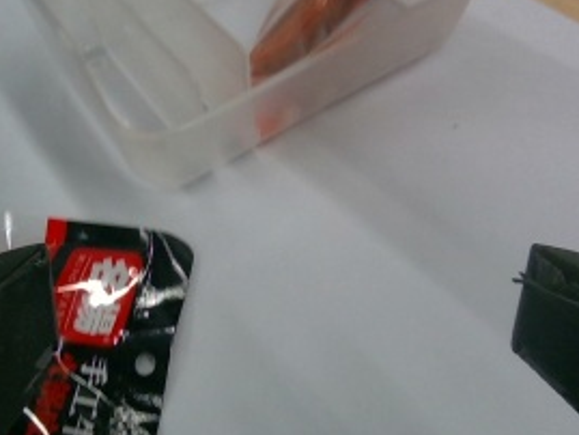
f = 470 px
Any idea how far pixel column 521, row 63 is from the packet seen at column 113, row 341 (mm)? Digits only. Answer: 276
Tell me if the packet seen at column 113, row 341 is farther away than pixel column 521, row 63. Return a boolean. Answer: false
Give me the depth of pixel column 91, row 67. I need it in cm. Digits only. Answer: 27.0
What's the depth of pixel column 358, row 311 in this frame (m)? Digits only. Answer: 0.202
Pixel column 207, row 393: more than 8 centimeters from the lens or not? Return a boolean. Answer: true
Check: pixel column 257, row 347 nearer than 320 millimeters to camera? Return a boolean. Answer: true
